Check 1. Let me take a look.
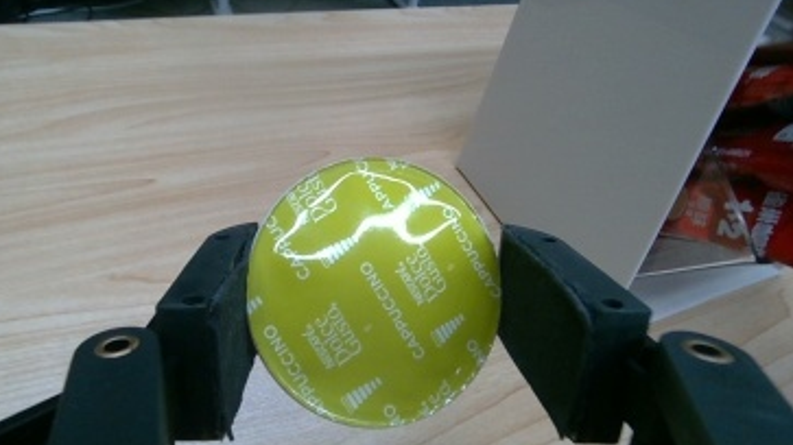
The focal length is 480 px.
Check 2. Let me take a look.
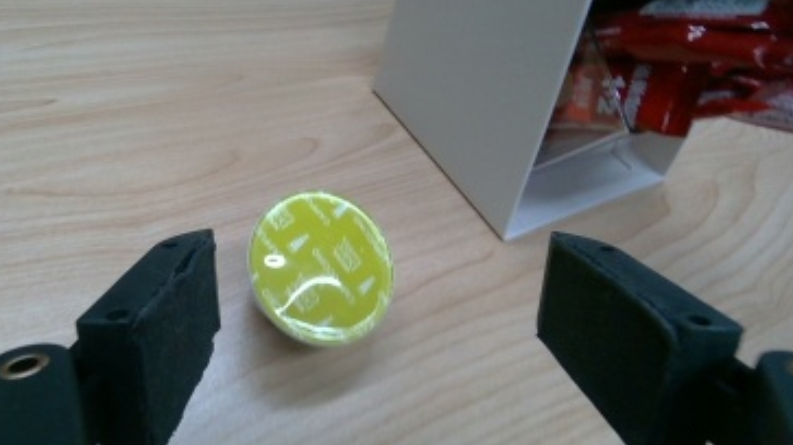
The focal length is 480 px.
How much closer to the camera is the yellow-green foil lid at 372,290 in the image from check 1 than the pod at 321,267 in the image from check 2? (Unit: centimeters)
7.0 centimetres.

